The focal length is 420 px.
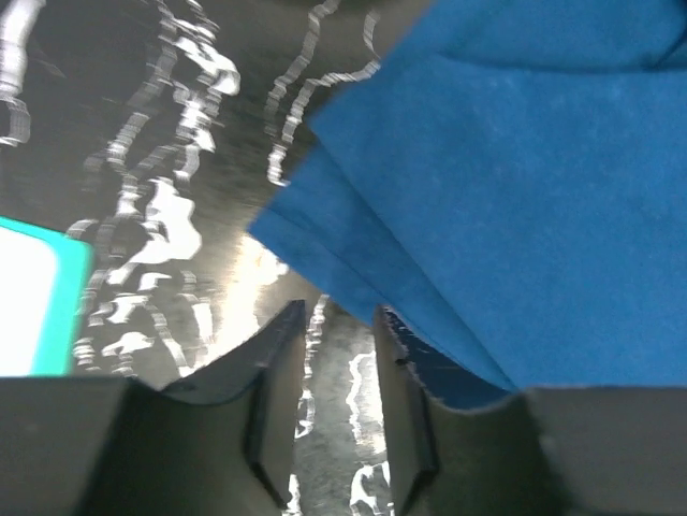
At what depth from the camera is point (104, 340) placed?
0.692ft

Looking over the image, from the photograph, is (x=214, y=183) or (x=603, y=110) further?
(x=214, y=183)

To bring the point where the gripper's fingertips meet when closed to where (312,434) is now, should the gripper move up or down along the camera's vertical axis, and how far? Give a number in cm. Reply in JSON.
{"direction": "down", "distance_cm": 7.1}

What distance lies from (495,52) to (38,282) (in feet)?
0.81

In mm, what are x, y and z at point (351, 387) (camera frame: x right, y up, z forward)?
(3, -64, 214)

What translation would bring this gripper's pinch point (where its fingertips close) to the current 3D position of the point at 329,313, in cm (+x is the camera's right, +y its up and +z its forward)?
(-0.6, -0.6, 6.0)

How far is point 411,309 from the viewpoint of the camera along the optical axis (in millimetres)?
206

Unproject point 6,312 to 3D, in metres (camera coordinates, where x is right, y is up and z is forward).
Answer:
(-0.168, -0.025, 0.206)

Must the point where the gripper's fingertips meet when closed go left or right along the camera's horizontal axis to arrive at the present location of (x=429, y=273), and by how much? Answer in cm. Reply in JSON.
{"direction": "right", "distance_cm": 4.0}

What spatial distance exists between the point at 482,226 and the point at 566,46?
0.09 metres

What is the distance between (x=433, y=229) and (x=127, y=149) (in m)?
0.15

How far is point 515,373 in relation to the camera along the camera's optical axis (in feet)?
0.66

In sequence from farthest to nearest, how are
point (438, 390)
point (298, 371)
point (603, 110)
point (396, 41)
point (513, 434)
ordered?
point (396, 41) > point (603, 110) > point (298, 371) > point (438, 390) > point (513, 434)

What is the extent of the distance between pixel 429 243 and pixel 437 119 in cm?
5.3

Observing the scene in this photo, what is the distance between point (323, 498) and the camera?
222 mm

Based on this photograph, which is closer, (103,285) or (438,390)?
(438,390)

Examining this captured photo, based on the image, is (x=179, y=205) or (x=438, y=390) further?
(x=179, y=205)

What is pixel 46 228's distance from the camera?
204mm

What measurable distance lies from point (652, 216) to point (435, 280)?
0.316 ft

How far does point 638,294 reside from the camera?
0.19 m

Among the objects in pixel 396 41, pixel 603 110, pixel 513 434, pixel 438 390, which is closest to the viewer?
pixel 513 434

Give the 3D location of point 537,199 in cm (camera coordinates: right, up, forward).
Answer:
(8.2, 2.7, 17.7)

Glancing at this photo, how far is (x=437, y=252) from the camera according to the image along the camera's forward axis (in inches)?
7.41

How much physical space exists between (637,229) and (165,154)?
217mm

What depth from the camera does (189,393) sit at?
0.07 m

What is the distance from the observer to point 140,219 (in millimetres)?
203

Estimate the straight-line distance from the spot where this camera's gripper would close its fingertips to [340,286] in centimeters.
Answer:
5.6
